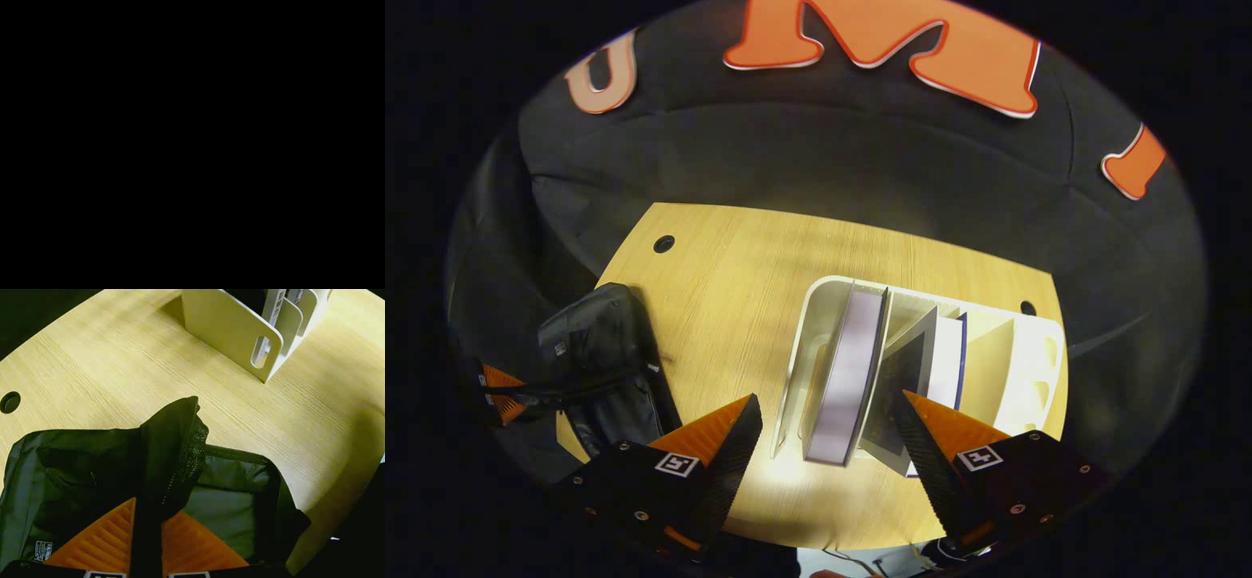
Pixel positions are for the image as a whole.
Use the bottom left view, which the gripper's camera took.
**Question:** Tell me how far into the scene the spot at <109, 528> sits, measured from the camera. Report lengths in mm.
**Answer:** 108 mm

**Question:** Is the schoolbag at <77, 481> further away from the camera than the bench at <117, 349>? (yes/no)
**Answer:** no

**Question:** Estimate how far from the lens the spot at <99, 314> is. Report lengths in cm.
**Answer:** 51.8 cm

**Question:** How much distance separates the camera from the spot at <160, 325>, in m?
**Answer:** 0.511 m

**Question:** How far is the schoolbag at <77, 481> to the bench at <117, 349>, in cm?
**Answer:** 32.1 cm

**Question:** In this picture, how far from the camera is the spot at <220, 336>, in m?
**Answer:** 0.447 m

